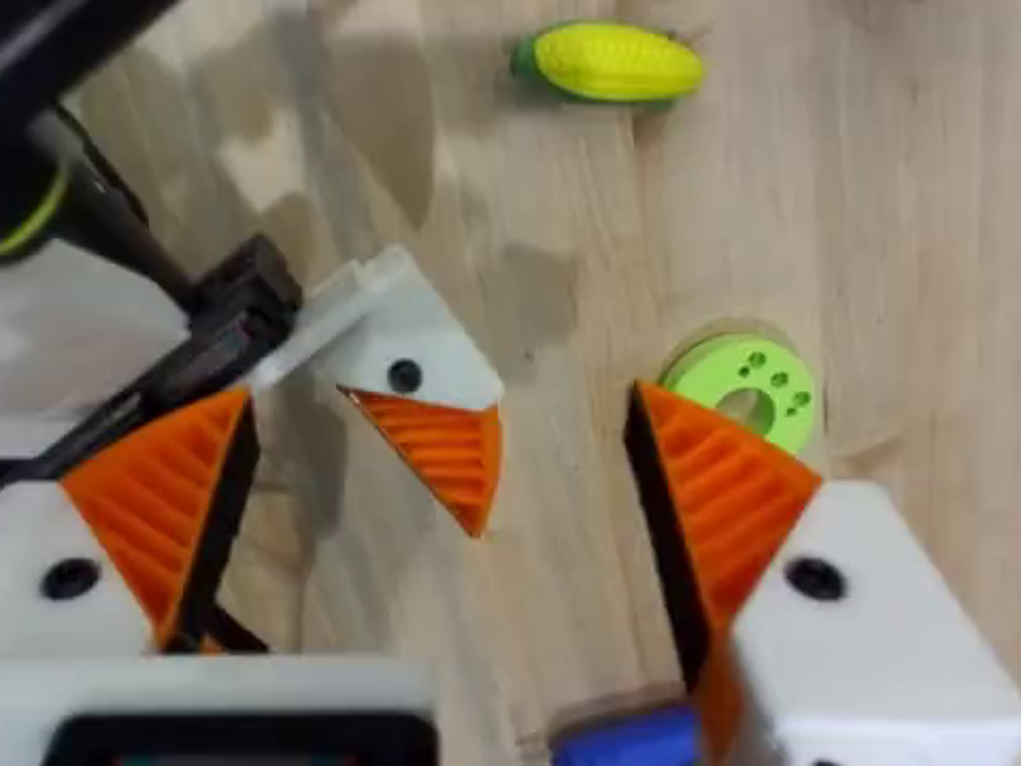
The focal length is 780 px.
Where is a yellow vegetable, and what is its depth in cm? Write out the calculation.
Pixel: (615, 60)
Edges: (511, 57), (702, 68)
Size in pixels = √((702 − 511)² + (68 − 57)²) = 191 px
Physical size ≈ 9.0 cm
Depth = focal length × physical size / size in pixels = 780 × 9.0 / 191 = 36.8 cm
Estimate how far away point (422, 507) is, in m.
0.453
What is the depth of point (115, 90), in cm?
35.9
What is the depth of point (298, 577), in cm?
46.2
